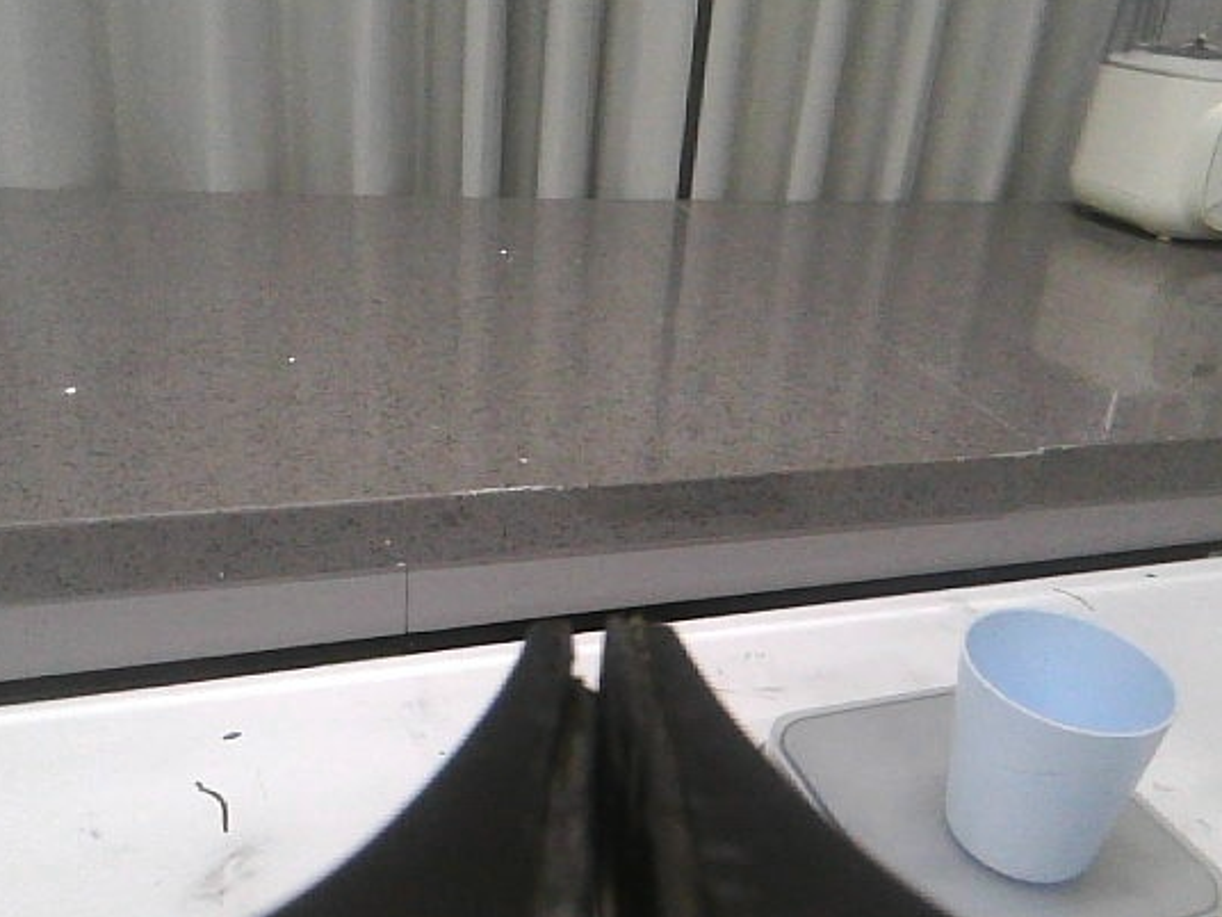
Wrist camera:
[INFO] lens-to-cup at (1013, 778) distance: 41 cm.
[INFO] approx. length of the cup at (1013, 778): 10 cm.
